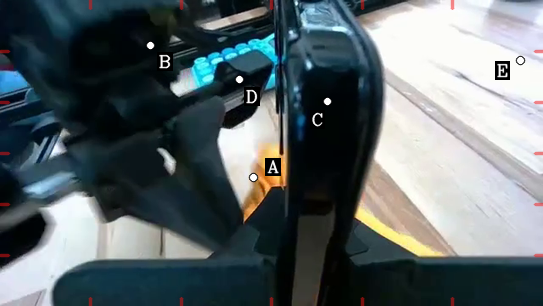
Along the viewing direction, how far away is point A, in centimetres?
Measured from the camera, point A is 24 cm away.
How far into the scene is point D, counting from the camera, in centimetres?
Relative to the camera, point D sits at a depth of 17 cm.
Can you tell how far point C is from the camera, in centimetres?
Point C has a depth from the camera of 4 cm.
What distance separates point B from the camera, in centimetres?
The image puts point B at a depth of 12 cm.
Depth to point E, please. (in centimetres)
The z-distance from the camera to point E is 29 cm.
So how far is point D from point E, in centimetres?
A straight line from point D to point E would be 31 cm long.
